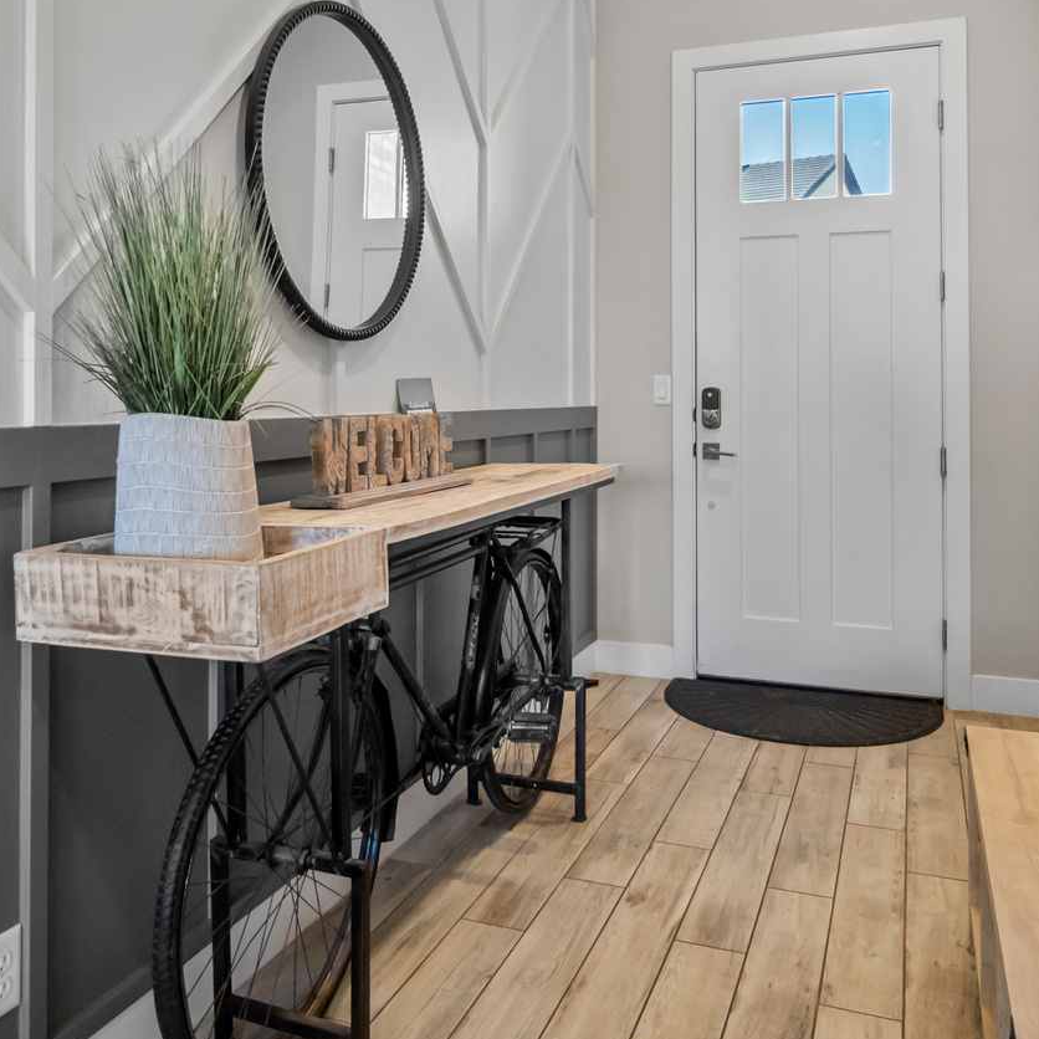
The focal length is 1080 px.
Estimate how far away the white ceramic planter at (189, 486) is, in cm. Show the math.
Edge pixels: (116, 486), (257, 486)
Actual size: about 17.8 cm
Apparent size = 257 - 116 = 141 px
Depth = focal length * actual size / apparent size = 1080 * 17.8 / 141 = 136.3 cm
